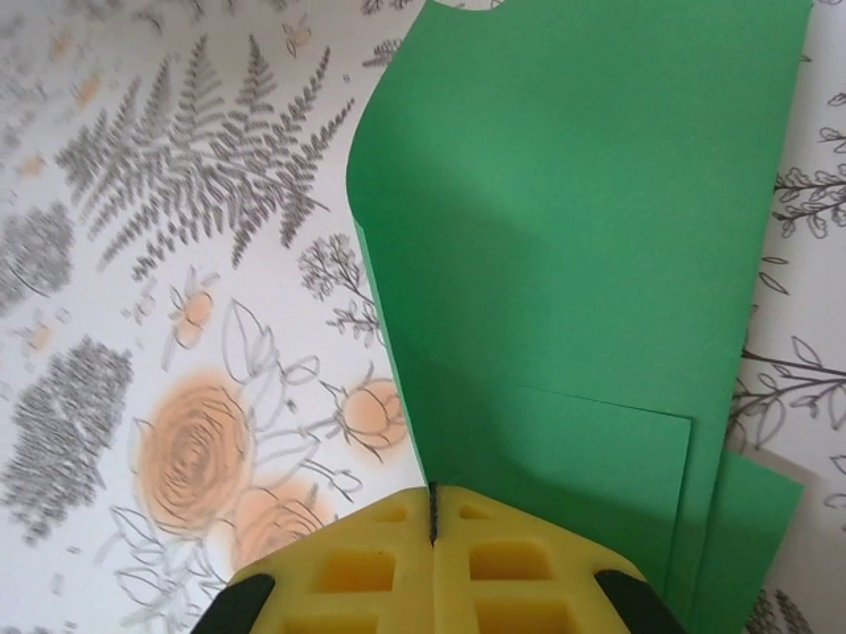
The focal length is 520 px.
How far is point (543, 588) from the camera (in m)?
0.059
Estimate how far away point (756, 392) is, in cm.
8.8
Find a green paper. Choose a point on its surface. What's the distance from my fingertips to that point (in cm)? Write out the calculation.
Where the fingertips would meet: pixel (433, 513), depth ≈ 9.3 cm
Green paper: pixel (565, 161), depth ≈ 10.9 cm
Forward = object depth - fingertip depth = 10.9 - 9.3 = 1.6 cm
Right of the fingertips ≈ 2.8 cm
Down from the fingertips ≈ -6.8 cm
Distance = sqrt(forward^2 + right^2 + down^2) = sqrt(1.6^2 + 2.8^2 + (-6.8)^2) = 7.5 cm
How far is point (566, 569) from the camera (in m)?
0.063
